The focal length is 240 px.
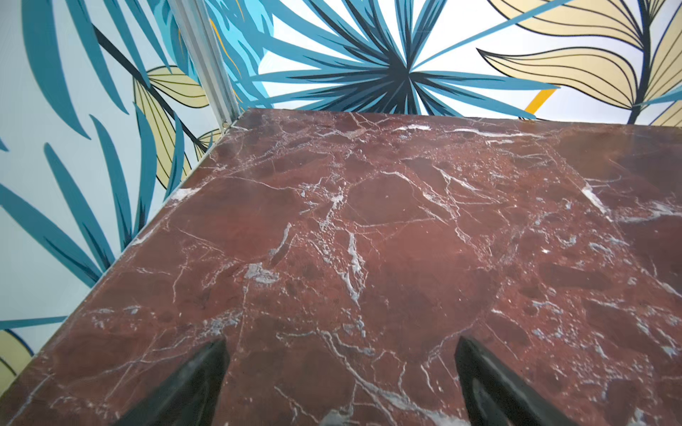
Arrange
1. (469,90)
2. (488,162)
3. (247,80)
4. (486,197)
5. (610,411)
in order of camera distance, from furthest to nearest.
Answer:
(247,80) → (469,90) → (488,162) → (486,197) → (610,411)

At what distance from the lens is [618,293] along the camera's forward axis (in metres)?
0.188

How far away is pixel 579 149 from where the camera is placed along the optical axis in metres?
0.311

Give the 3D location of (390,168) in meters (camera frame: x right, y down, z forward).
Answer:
(0.063, -0.051, 0.299)

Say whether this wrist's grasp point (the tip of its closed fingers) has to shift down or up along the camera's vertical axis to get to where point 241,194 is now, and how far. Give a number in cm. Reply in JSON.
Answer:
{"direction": "up", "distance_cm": 7.0}

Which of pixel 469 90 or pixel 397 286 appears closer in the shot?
pixel 397 286

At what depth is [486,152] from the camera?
0.312m

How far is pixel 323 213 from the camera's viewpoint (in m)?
0.254

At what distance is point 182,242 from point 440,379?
247 millimetres

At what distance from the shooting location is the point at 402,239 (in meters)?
0.229

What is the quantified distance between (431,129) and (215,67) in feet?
1.168

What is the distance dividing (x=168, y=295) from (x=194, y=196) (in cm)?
11.6

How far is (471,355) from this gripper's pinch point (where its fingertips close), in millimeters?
48

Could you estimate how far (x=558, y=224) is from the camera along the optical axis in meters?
0.234

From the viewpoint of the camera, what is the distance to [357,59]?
0.366 metres

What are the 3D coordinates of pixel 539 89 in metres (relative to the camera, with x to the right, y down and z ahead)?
(0.301, -0.173, 0.360)

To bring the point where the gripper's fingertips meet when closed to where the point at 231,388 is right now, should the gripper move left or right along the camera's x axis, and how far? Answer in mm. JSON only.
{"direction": "left", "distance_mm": 71}

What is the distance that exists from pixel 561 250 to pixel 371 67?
325mm

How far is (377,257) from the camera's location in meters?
0.217

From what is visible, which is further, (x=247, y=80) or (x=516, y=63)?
(x=247, y=80)

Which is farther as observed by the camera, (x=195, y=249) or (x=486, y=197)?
(x=486, y=197)

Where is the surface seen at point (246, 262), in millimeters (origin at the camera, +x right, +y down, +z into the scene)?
(-85, 43, 218)

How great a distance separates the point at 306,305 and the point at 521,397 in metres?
0.149

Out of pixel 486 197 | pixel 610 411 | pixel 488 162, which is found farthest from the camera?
pixel 488 162

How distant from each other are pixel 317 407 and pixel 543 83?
0.478 meters

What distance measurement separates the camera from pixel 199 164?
319 mm

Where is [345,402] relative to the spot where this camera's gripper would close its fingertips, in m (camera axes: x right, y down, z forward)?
(0.003, 0.061, 0.055)
